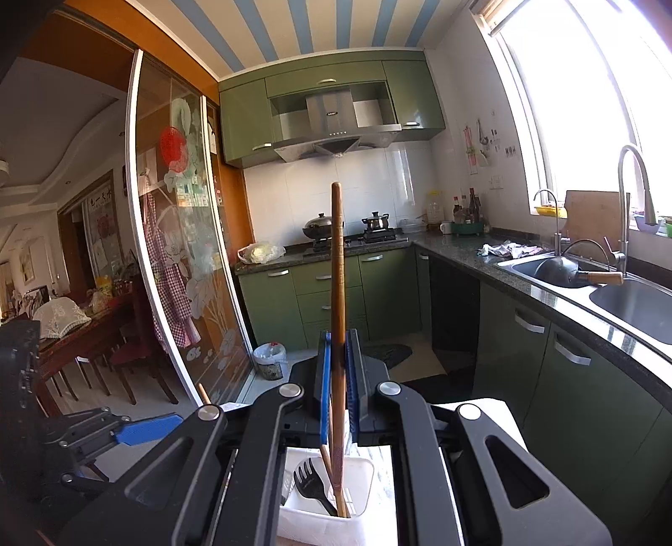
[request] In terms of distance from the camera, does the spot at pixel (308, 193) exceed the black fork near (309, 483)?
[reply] yes
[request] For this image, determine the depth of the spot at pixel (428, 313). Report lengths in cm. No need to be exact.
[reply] The depth is 163 centimetres.
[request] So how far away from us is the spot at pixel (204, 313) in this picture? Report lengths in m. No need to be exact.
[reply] It's 1.32 metres away.
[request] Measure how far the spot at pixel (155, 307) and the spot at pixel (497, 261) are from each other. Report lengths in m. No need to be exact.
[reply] Just about 1.42 metres.
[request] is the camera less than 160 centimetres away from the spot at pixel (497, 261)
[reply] yes
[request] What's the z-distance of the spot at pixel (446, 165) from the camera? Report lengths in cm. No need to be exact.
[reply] The camera is 188 centimetres from the spot at pixel (446, 165).
